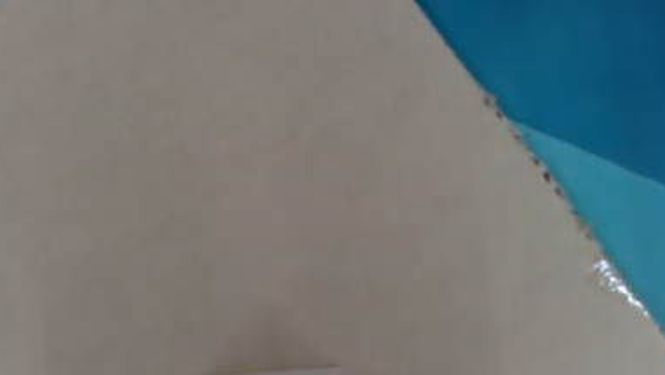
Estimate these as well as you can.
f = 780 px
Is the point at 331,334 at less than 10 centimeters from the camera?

no

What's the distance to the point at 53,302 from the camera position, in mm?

The point at 53,302 lies at roughly 307 millimeters from the camera.

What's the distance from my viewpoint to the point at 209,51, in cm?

From the lens, the point at 209,51 is about 32 centimeters away.

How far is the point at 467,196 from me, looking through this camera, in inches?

The range from the camera to the point at 467,196 is 13 inches.

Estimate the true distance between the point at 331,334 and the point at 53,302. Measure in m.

Straight-line distance, the point at 331,334 to the point at 53,302: 0.11 meters.

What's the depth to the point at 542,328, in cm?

The z-distance from the camera to the point at 542,328 is 33 centimeters.

